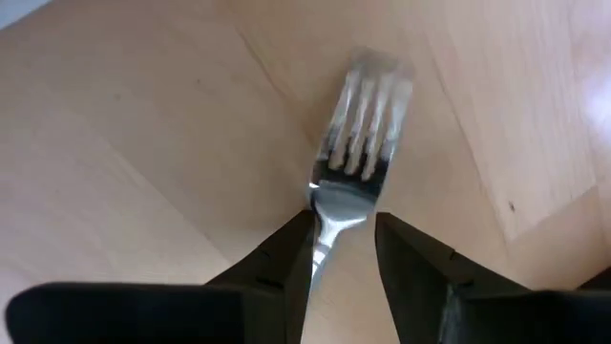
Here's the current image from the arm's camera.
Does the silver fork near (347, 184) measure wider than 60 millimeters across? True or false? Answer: false
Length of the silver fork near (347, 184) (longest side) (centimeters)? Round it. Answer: 8
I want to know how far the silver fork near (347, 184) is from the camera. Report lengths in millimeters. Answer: 104
